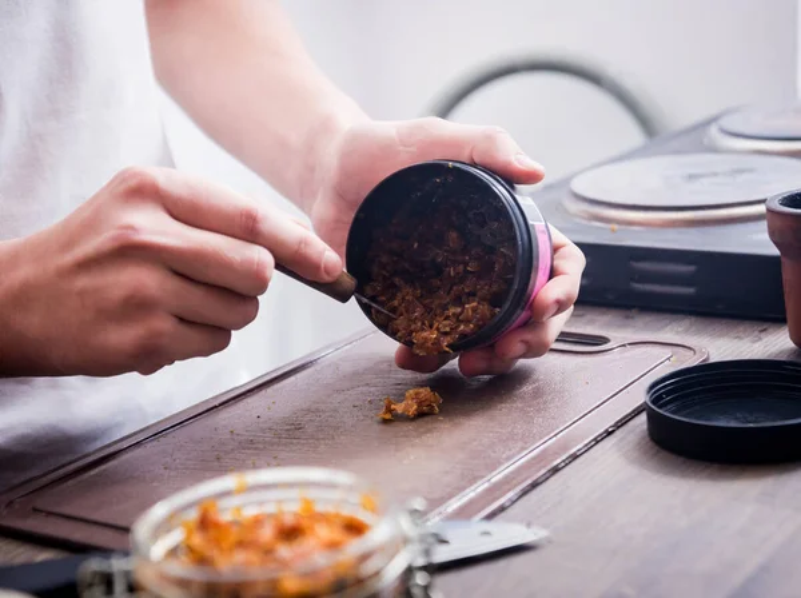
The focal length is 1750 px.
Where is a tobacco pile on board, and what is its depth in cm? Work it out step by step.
Position in the image: (413, 405)
Edge pixels: (378, 414), (441, 398)
Size in pixels = sqrt((441 - 378)**2 + (414 - 398)**2) = 65 px
Physical size ~ 2.6 cm
Distance = focal length * physical size / size in pixels = 1750 * 2.6 / 65 = 70.0 cm
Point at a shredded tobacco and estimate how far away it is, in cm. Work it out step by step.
Position in the image: (264, 537)
Edge pixels: (180, 545), (369, 527)
Size in pixels = sqrt((369 - 180)**2 + (545 - 527)**2) = 190 px
Physical size ~ 5.7 cm
Distance = focal length * physical size / size in pixels = 1750 * 5.7 / 190 = 52.5 cm
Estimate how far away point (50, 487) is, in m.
0.666
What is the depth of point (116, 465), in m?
0.681
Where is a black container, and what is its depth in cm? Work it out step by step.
Position in the image: (453, 187)
Edge pixels: (370, 192), (549, 278)
Size in pixels = sqrt((549 - 370)**2 + (278 - 192)**2) = 199 px
Physical size ~ 8.1 cm
Distance = focal length * physical size / size in pixels = 1750 * 8.1 / 199 = 71.2 cm
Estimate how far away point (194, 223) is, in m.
0.665
